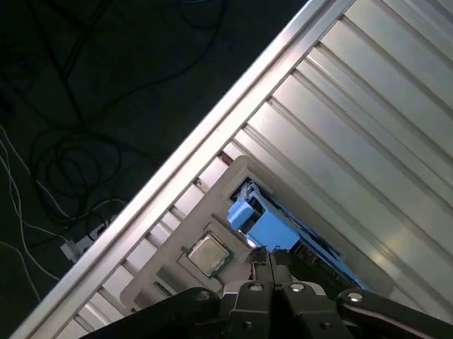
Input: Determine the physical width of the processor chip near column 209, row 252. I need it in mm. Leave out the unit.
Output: 37
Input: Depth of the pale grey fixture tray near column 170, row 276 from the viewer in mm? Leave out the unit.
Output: 340
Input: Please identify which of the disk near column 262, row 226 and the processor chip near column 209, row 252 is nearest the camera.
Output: disk
